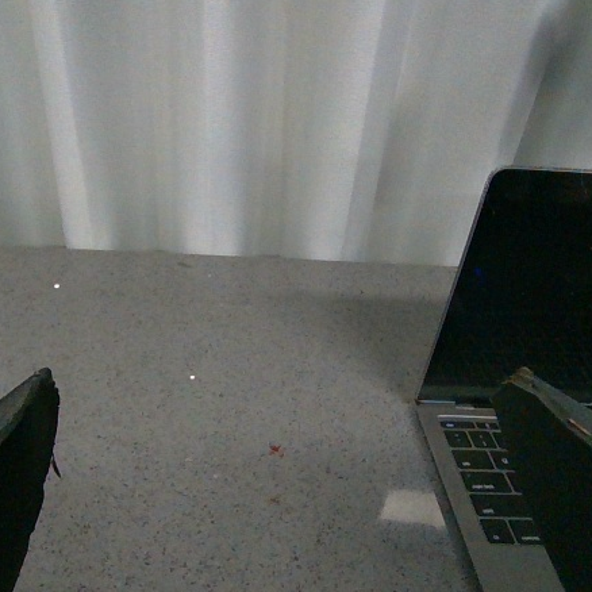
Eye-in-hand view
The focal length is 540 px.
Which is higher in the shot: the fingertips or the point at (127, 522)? the fingertips
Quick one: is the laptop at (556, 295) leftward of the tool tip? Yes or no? no
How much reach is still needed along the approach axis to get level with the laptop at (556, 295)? 23.7 cm
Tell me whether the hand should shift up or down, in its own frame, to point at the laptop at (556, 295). down
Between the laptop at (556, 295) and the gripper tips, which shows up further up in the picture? the laptop at (556, 295)
